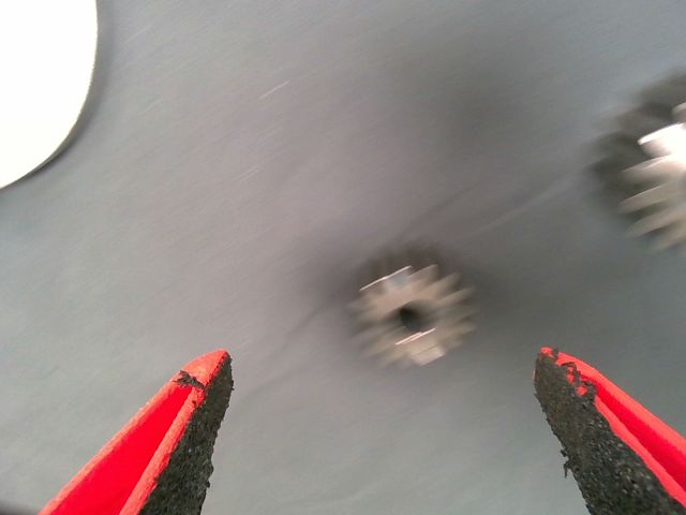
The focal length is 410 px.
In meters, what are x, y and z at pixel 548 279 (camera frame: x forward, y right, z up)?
(0.169, 0.082, -0.011)

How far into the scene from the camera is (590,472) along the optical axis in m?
0.077

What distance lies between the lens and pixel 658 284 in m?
0.167

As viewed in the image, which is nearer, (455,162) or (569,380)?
(569,380)

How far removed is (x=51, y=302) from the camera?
0.170 m

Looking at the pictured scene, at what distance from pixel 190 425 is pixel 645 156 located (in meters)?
0.153

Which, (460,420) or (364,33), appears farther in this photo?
(460,420)

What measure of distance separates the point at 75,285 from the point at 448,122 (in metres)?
0.158

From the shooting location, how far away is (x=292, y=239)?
0.531 ft

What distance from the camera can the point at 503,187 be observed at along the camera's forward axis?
151 millimetres

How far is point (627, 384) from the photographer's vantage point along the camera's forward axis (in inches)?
7.51

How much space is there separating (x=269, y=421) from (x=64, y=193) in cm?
13.9

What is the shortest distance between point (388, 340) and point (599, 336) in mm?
94

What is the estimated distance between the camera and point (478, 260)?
0.165m

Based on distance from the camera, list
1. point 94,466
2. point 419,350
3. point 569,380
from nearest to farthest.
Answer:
point 94,466, point 569,380, point 419,350

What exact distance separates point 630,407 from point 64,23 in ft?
0.567

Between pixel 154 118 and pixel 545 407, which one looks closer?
pixel 545 407

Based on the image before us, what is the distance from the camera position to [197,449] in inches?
3.02

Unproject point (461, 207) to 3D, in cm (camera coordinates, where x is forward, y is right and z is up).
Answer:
(15.4, 4.2, 1.6)

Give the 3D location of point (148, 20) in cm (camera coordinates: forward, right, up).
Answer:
(12.2, -6.0, 6.9)

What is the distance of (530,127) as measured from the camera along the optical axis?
0.139 meters

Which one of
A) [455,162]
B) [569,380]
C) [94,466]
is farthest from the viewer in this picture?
[455,162]

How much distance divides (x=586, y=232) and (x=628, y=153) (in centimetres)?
3.2
